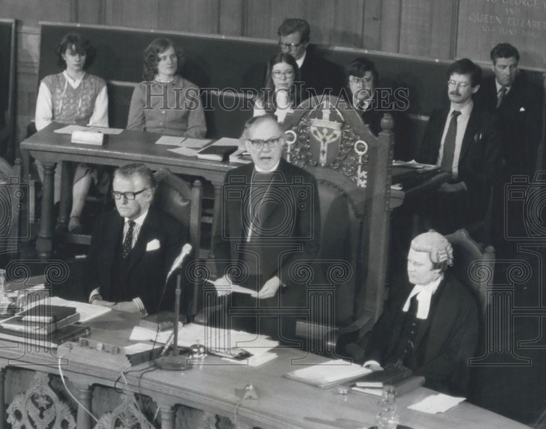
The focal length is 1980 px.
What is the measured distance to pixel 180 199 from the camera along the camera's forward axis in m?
8.54

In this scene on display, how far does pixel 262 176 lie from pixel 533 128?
1.77m

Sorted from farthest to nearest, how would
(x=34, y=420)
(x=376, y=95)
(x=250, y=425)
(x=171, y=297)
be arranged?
(x=376, y=95), (x=171, y=297), (x=34, y=420), (x=250, y=425)

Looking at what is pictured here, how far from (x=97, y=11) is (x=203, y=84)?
0.82 meters

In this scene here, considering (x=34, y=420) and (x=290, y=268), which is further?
(x=290, y=268)

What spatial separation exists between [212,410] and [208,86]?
467 centimetres

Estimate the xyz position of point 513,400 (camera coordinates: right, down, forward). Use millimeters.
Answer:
(1113, 860, 9159)

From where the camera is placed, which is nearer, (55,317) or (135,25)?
(55,317)

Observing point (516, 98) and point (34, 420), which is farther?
point (516, 98)

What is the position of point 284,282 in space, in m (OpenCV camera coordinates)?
(0.05, 0.31, 9.00)

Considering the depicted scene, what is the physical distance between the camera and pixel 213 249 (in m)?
9.40

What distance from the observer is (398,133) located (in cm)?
1035

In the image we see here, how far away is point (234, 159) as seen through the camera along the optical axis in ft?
33.5

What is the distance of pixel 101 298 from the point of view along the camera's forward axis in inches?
348

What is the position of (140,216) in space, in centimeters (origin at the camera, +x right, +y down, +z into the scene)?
(-58, 1, 873)

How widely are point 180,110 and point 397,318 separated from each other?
341 centimetres

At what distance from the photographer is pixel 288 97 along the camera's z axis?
10258 millimetres

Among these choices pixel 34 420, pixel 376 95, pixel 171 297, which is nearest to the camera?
pixel 34 420

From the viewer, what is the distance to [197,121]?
10835 millimetres

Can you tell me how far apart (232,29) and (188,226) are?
2.73 m

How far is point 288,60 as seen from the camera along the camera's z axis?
34.1 ft

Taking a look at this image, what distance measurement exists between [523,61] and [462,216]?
828mm

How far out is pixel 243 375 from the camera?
265 inches
